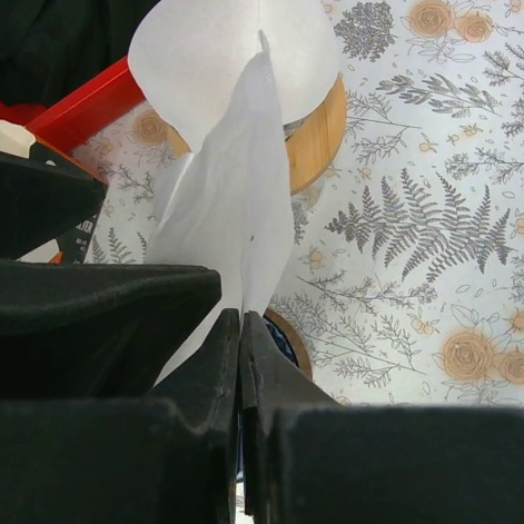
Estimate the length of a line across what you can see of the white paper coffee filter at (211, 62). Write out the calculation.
Physical size ≈ 10.0 cm
Endpoints: (138, 83), (331, 28)
Size in the image = √((331 − 138)² + (83 − 28)²) = 201 px
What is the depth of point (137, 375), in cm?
12.0
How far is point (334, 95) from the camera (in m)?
0.309
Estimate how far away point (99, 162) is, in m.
0.495
